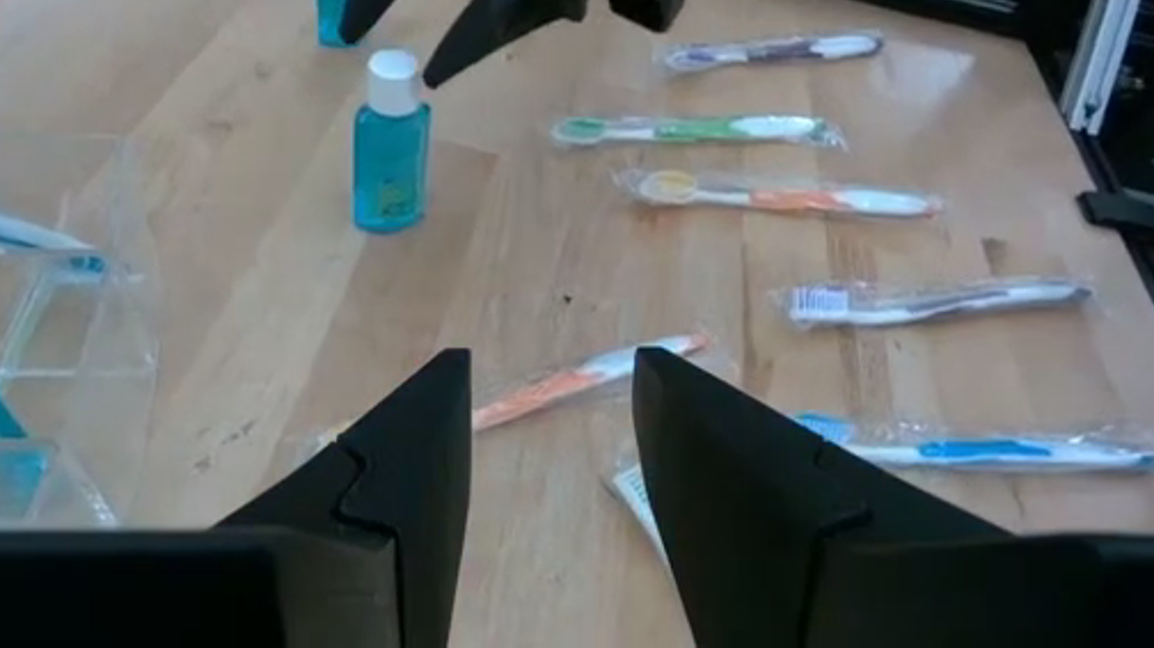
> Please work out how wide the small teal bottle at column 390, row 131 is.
3 centimeters, roughly.
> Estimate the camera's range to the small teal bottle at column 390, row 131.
That's 32 centimeters.
